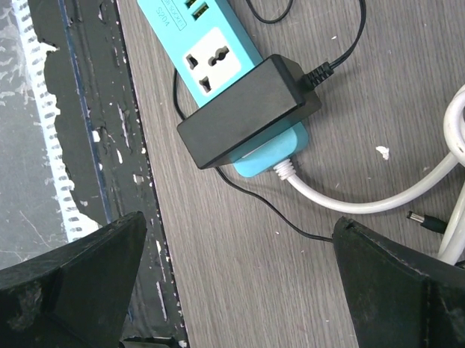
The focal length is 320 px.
> If the teal power strip tows the adapter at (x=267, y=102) behind it, which way is the pair heading in the image, left or right?
left
> Reading the image from its right edge, does the teal power strip come later than the adapter?
yes
